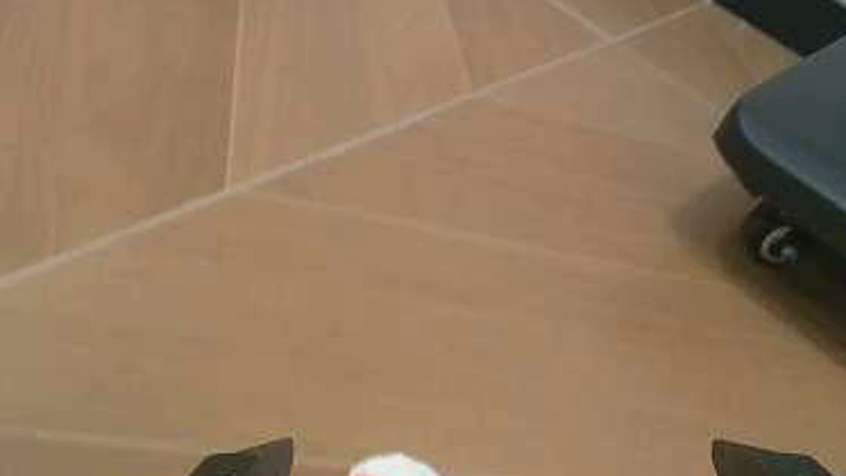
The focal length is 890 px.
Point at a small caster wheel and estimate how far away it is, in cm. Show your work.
Location: (772, 236)
Edges: (749, 217), (794, 262)
Size in the image = √((794 − 749)² + (262 − 217)²) = 64 px
Physical size ≈ 3.7 cm
Distance = focal length × physical size ÷ size in the image = 890 × 3.7 ÷ 64 = 51.5 cm
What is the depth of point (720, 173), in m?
0.593
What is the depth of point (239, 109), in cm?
44.3
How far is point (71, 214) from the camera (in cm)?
34.8
